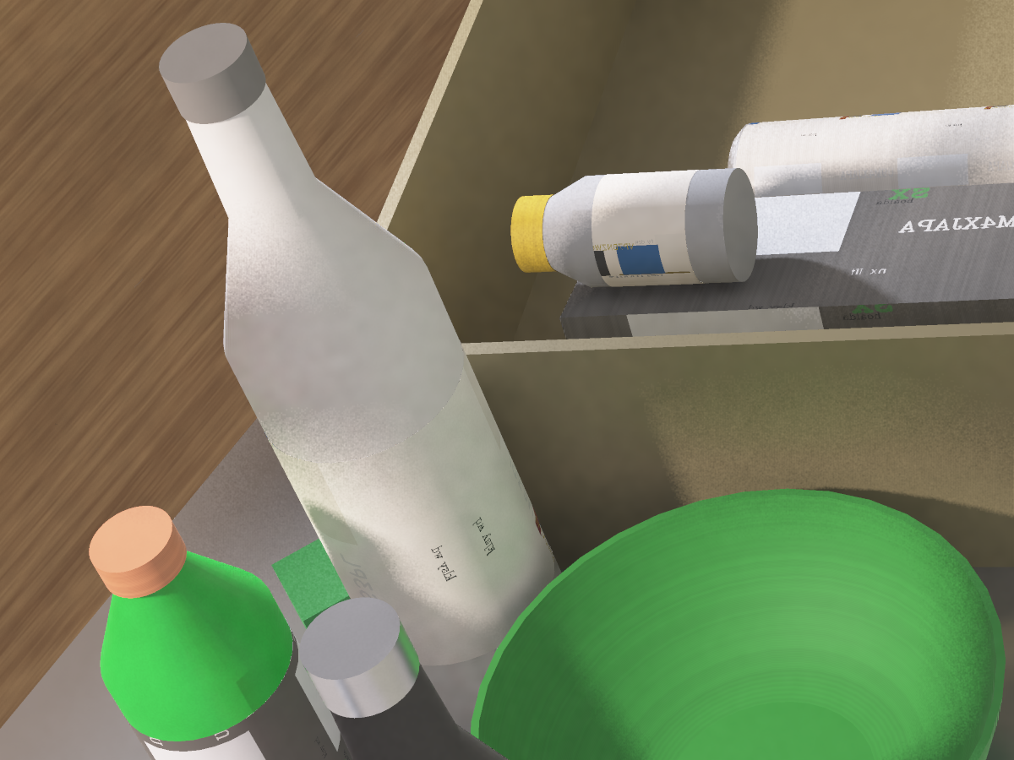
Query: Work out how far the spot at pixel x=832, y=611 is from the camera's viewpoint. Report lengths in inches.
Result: It's 40.7 in away.
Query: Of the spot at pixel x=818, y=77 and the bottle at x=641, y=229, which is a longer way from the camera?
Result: The spot at pixel x=818, y=77 lies farther out.
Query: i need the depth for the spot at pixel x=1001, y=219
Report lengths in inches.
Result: Roughly 42.2 in.
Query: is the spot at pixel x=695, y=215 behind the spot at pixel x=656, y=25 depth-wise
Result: no
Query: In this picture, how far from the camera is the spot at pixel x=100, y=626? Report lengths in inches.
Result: It's 46.4 in away.
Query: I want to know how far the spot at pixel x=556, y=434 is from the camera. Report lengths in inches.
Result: 41.8 in from the camera.
